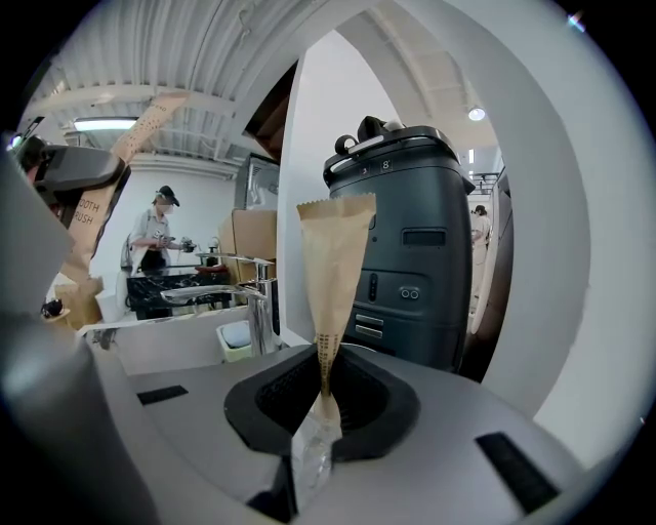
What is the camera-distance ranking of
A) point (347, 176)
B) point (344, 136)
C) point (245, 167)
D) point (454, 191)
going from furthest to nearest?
point (245, 167)
point (347, 176)
point (344, 136)
point (454, 191)

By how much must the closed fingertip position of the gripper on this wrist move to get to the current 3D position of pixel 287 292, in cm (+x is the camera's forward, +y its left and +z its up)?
(63.2, 19.1, -7.4)

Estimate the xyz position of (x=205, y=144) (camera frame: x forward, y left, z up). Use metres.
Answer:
(1.664, 1.924, 1.933)

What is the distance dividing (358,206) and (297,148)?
2.751 ft

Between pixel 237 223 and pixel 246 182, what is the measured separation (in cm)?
100.1

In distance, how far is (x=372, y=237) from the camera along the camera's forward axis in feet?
1.570

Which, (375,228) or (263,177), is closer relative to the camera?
(375,228)

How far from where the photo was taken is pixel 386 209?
0.440m

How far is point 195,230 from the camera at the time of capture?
235.1cm

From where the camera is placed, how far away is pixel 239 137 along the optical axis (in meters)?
1.624

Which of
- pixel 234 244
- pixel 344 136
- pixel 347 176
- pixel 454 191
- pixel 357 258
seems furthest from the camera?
pixel 234 244

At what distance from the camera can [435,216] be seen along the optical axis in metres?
0.361

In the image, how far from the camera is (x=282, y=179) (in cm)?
70.2

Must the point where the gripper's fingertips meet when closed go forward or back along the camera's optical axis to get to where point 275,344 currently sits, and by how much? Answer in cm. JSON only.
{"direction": "forward", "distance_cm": 9.3}

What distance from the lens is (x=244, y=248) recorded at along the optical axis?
26.46 inches

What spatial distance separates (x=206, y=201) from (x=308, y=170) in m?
2.889

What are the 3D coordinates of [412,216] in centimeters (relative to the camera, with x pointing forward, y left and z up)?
(39.5, -23.9, 14.1)

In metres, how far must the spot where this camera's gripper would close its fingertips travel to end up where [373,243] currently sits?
0.420

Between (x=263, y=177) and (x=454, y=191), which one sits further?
(x=263, y=177)

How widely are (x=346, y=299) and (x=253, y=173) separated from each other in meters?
1.728

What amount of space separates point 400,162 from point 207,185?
3446 millimetres

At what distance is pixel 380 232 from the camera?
1.506ft

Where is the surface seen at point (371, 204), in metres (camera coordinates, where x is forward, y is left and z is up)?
(0.087, -0.026, 0.037)

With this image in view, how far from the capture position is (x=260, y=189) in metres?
1.392

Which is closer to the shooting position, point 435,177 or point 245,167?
point 435,177

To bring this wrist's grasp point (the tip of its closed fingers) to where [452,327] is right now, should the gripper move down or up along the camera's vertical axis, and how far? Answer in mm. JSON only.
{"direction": "down", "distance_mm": 121}

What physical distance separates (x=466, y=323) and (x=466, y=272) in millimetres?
169
